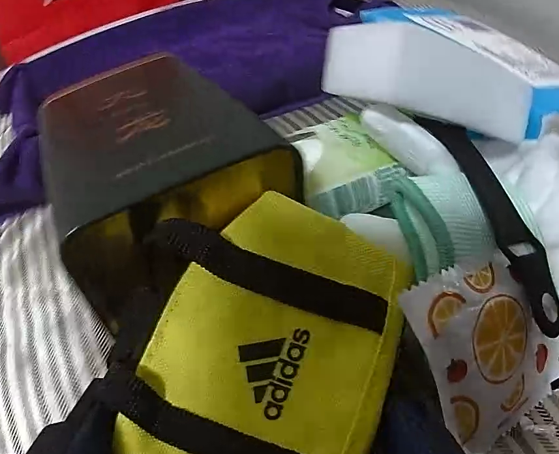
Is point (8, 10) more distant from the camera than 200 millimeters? yes
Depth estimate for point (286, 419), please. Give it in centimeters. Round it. The camera is 9 centimeters from point (286, 419).
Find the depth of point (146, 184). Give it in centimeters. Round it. Close to 11 centimeters.
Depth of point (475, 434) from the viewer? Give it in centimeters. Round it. It's about 10 centimeters away.
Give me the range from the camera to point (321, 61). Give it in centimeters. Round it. About 25 centimeters from the camera.
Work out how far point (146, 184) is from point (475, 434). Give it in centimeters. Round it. Just about 12 centimeters.
